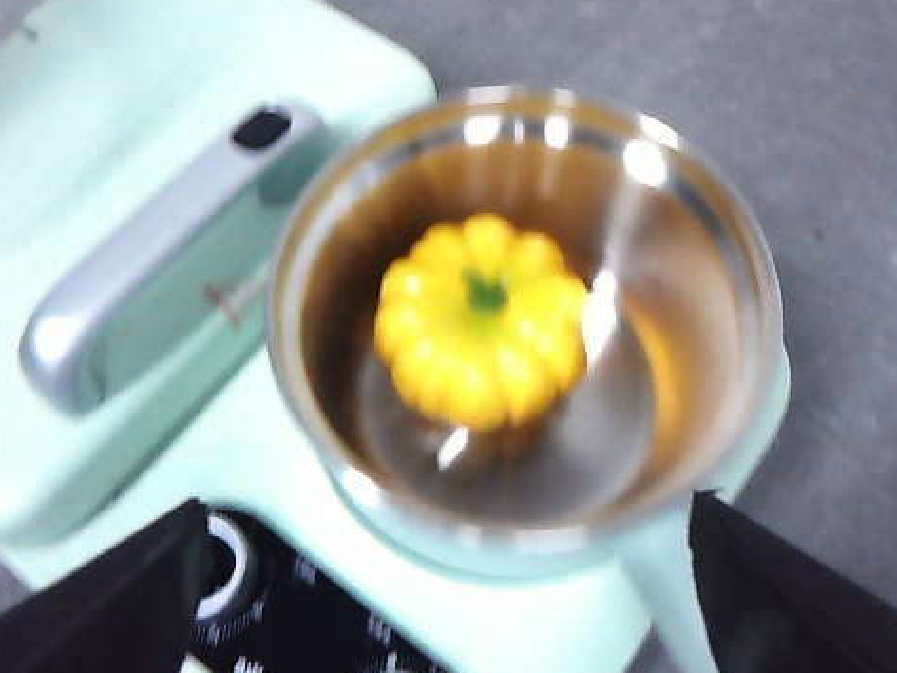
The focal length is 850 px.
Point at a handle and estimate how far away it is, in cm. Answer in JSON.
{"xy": [265, 160], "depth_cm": 30.2}
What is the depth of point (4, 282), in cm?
32.4
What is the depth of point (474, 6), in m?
0.503
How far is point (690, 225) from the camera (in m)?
0.283
